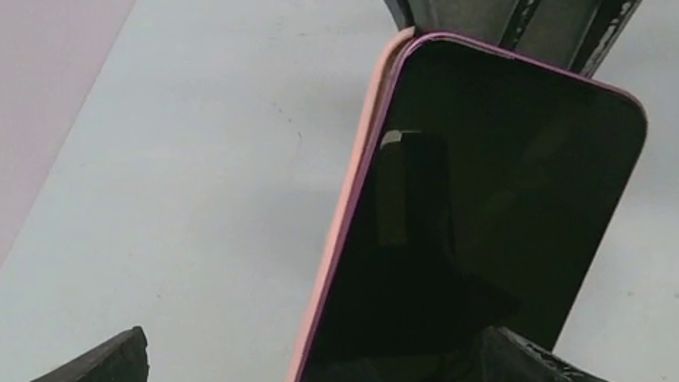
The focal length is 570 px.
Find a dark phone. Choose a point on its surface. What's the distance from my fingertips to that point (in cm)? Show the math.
Where the fingertips would meet: at (314, 333), depth ~ 14.9 cm
Dark phone: at (501, 162), depth ~ 14.8 cm
Ahead = object depth - fingertip depth = 14.8 - 14.9 = -0.1 cm
Right of the fingertips ~ 4.9 cm
Down from the fingertips ~ -4.4 cm
Distance = sqrt(ahead**2 + right**2 + down**2) = sqrt((-0.1)**2 + 4.9**2 + (-4.4)**2) = 6.6 cm
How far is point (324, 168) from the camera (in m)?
0.395
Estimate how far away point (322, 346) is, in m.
0.162
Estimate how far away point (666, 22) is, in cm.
30.8
